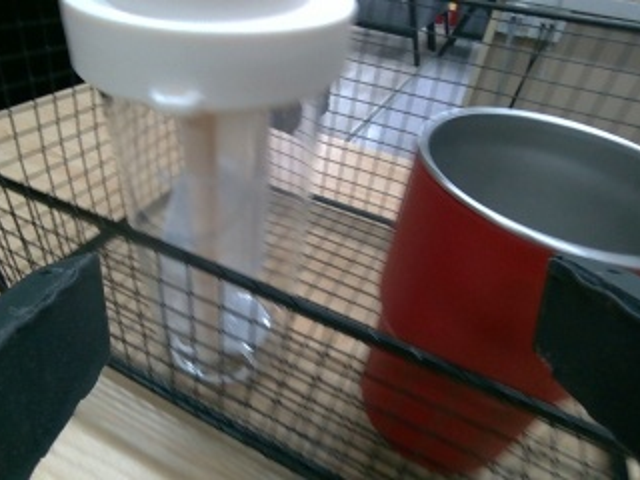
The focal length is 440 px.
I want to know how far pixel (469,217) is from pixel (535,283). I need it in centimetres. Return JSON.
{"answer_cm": 2.2}
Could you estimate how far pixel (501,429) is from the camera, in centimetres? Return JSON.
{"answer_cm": 15.4}
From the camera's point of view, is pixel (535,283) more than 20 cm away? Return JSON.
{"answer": false}
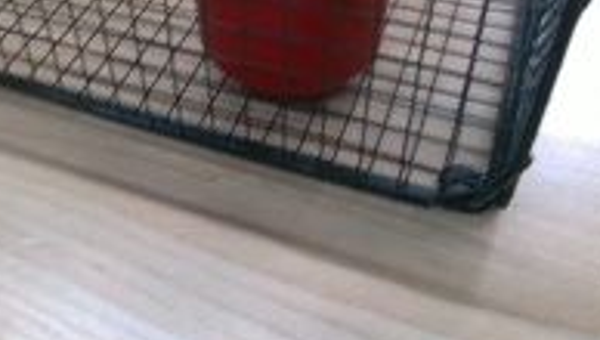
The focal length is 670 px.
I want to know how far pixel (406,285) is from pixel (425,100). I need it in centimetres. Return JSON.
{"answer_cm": 8.1}
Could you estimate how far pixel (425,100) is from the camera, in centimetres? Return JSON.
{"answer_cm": 25.8}
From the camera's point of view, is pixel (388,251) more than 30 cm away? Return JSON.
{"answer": false}
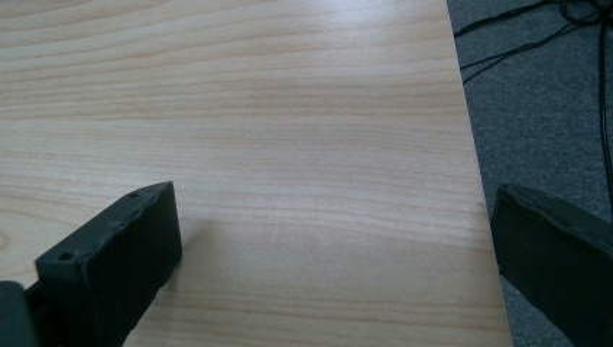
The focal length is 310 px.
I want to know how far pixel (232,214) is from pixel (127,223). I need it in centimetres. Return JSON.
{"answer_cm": 3.9}
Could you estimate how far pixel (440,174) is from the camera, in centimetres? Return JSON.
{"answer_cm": 10.2}
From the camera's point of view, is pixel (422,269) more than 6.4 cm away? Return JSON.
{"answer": true}
